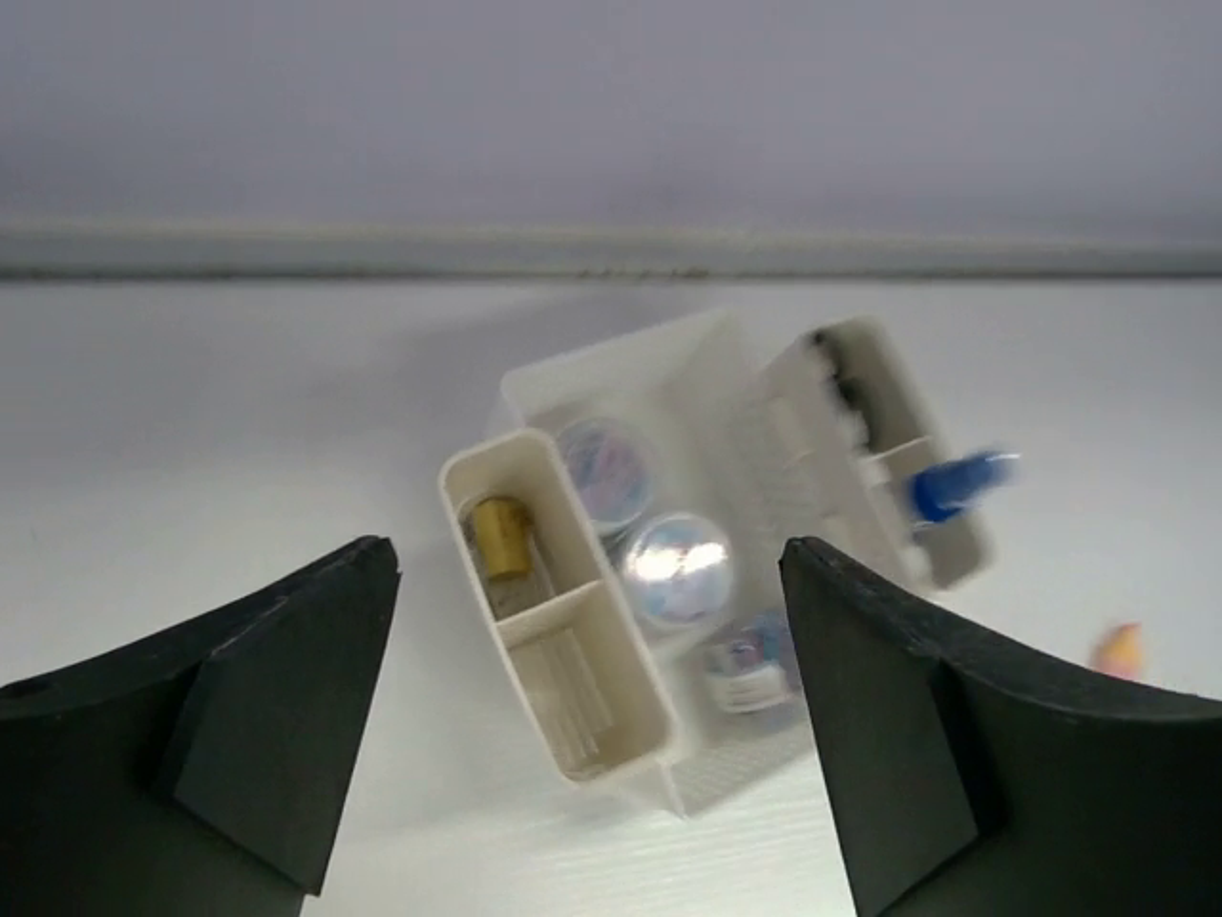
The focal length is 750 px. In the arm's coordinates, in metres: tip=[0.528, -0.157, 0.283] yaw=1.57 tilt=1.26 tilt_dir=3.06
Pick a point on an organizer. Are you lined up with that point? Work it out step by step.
Organizer: pixel (753, 449)
Going straight down, the gripper lands at: (504, 647)
Offset right in the picture ≈ 0.120 m
Offset up in the picture ≈ 0.102 m
Picture right, in the arm's axes = (cos(yaw), sin(yaw)) = (cos(1.57), sin(1.57)) = (0.001, 1.000)
Picture up, in the arm's axes = (-sin(yaw), cos(yaw)) = (-1.000, 0.001)
Move = offset right × picture right + offset up × picture up = 0.120 × (0.001, 1.000) + 0.102 × (-1.000, 0.001) = (-0.102, 0.120) m
Goal = tip + move = (0.528, -0.157) + (-0.102, 0.120) = (0.426, -0.037) m
Distance to move = √((-0.102)² + 0.120²) = 0.157 m
Lined up (within 0.02 m)? 0.157 ≥ 0.02, so no
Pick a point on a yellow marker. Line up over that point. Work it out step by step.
Yellow marker: pixel (503, 520)
Going straight down, the gripper lands at: (504, 647)
Offset right in the picture ≈ -0.002 m
Offset up in the picture ≈ 0.053 m
Picture right, in the arm's axes = (cos(yaw), sin(yaw)) = (cos(1.57), sin(1.57)) = (0.001, 1.000)
Picture up, in the arm's axes = (-sin(yaw), cos(yaw)) = (-1.000, 0.001)
Move = offset right × picture right + offset up × picture up = -0.002 × (0.001, 1.000) + 0.053 × (-1.000, 0.001) = (-0.053, -0.002) m
Goal = tip + move = (0.528, -0.157) + (-0.053, -0.002) = (0.475, -0.159) m
Distance to move = √((-0.053)² + (-0.002)²) = 0.053 m
Lined up to begin with (within 0.02 m)? 0.053 ≥ 0.02, so no
